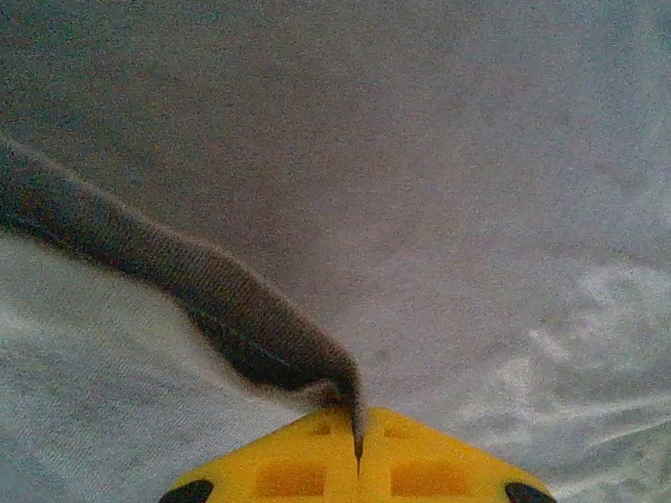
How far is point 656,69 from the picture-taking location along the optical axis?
6.62 inches

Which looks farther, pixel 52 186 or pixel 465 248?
pixel 465 248

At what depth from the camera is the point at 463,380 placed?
17.3cm

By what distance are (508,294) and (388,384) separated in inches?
2.20

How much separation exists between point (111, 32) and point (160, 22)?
0.41 inches

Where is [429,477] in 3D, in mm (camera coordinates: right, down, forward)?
(15, 35, 71)

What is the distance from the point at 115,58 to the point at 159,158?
22 mm

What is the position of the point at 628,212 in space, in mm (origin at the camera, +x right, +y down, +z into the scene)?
(119, -16, 185)

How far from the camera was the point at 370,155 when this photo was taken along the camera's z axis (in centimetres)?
13.2

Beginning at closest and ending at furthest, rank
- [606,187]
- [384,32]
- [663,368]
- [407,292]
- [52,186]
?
[52,186] < [384,32] < [407,292] < [606,187] < [663,368]

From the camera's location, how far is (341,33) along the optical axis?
0.119m

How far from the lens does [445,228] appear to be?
150 millimetres

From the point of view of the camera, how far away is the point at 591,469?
231mm

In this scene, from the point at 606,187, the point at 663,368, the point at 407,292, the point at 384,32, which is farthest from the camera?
the point at 663,368

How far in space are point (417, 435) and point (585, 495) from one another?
222 mm

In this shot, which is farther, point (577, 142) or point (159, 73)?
point (577, 142)

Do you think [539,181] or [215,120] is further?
[539,181]

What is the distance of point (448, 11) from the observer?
0.129 m

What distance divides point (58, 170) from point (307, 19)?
6.7cm

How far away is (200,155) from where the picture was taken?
0.371 ft

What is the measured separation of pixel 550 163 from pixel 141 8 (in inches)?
5.21

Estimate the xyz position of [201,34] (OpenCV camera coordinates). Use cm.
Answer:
(-3.0, -4.9, 10.6)

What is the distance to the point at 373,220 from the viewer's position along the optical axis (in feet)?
0.453
